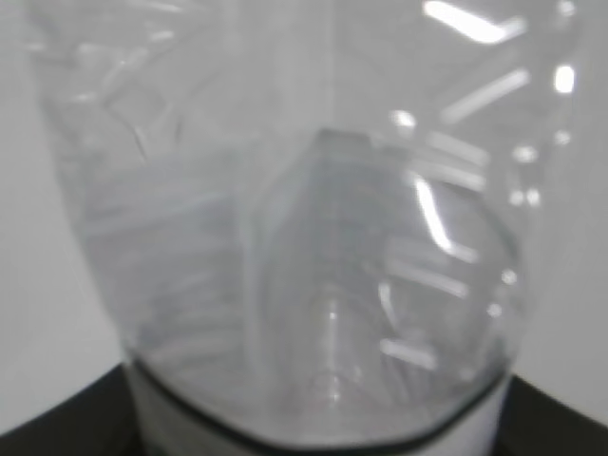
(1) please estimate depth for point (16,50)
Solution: 11.2 in
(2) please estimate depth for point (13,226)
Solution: 11.0 in
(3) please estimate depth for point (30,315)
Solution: 11.0 in
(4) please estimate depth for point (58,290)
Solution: 11.3 in
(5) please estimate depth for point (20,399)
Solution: 10.3 in
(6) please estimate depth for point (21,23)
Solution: 11.3 in
